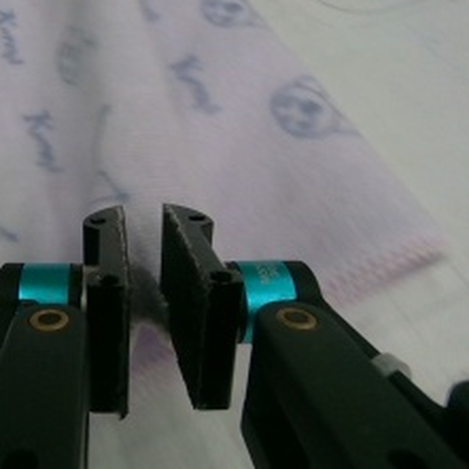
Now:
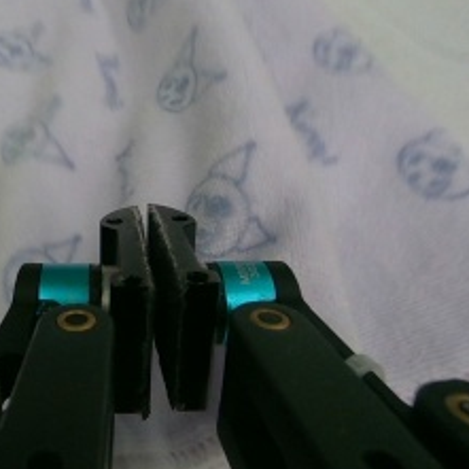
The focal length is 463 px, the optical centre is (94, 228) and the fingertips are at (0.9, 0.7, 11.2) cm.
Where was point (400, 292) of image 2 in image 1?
[272, 225]
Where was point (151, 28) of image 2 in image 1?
out of view
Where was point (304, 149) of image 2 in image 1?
[188, 100]
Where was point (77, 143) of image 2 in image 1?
out of view
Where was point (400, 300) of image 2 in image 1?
[271, 232]
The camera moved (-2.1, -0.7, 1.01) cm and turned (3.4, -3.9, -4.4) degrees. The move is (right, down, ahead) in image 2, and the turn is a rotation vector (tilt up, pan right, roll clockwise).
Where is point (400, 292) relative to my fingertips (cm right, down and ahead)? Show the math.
Match in image 1: (272, 225)
Lens distortion: small
Without the rotation = (272, 225) rotated by (-3.4, 3.9, 4.4) degrees = (308, 268)
Disparity in x = 308 - 400 = -92 px
Pixels from centre = 308 - 94 = 214 px
Depth = (focal length × move right - pixels from centre × move ahead) / disparity = (463 × (-2.1) - 214 × 1.01) / (-92) = (-972.3 - 216.14) / (-92) = -1188.44 / (-92) = 12.9 cm
Right of the camera = (x - centre x) × depth / focal length = (400 - 94) × 12.9 / 463 = 8.5 cm
Down from the camera = (y - centre y) × depth / focal length = (292 - 228) × 12.9 / 463 = 1.8 cm
Offset = (right, down, depth) - fingertips = (8.5, 1.8, 12.9) - (0.9, 0.7, 11.2) = (7.6, 1.1, 1.7) cm
Between the fingers? no
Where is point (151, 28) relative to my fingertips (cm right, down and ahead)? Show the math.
Match in image 1: out of view, so can't triangulate
Depth ≈ 19.5 cm
Right of the camera = (x - centre x) × depth / focal length = (151 - 94) × 19.5 / 463 = 2.4 cm
Down from the camera = (y - centre y) × depth / focal length = (28 - 228) × 19.5 / 463 = -8.4 cm
Offset = (right, down, depth) - fingertips = (2.4, -8.4, 19.5) - (0.9, 0.7, 11.2) = (1.5, -9.1, 8.3) cm
Between the fingers? no
